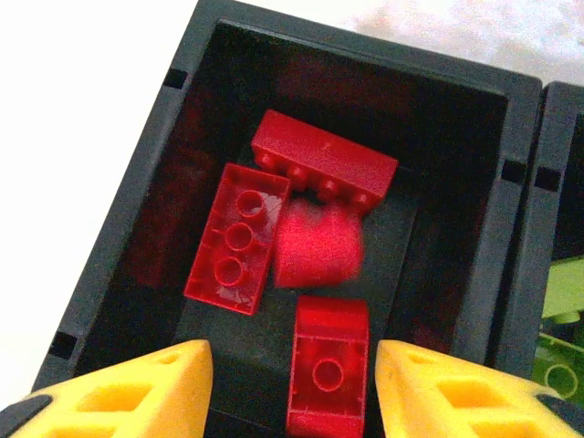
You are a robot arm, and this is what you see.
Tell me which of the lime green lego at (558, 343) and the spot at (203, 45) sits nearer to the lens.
the spot at (203, 45)
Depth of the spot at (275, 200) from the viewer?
16.6 cm
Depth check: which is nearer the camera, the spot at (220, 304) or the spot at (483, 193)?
the spot at (483, 193)
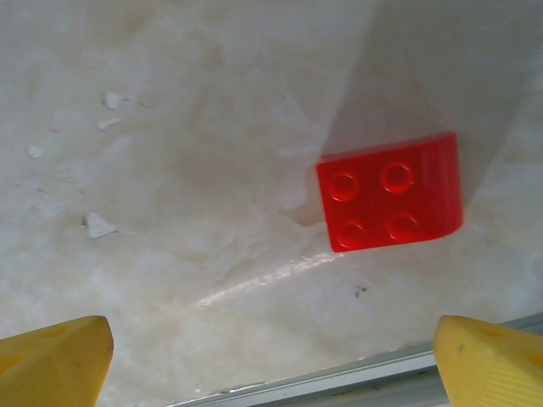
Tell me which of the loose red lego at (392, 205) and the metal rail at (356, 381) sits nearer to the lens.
the loose red lego
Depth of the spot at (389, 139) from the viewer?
11.9 cm
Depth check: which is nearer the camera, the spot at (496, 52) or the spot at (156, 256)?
the spot at (496, 52)
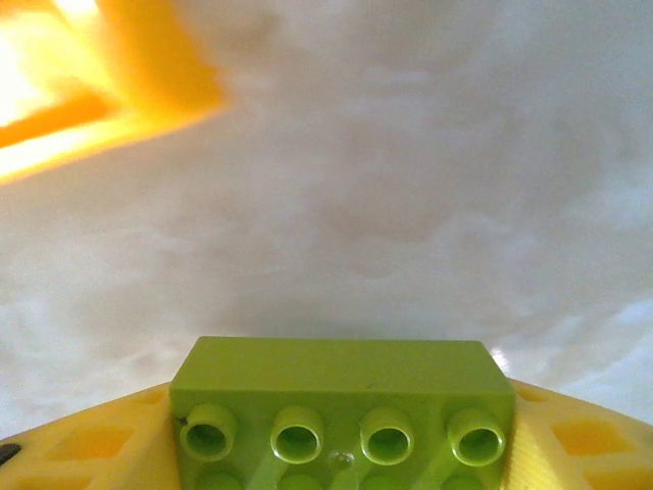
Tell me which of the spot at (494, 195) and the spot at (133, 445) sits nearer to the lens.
the spot at (133, 445)
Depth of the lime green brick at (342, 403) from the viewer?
7.1 cm
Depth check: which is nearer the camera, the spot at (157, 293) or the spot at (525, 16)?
the spot at (525, 16)
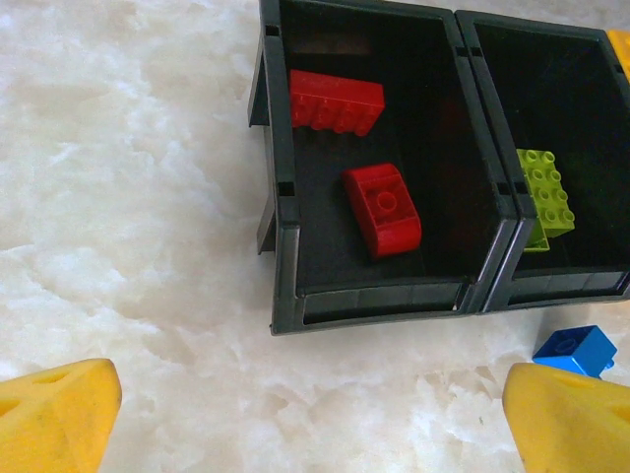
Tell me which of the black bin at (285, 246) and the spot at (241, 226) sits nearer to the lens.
the black bin at (285, 246)
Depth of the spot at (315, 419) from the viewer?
21.2 cm
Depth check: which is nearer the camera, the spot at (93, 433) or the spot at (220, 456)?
the spot at (93, 433)
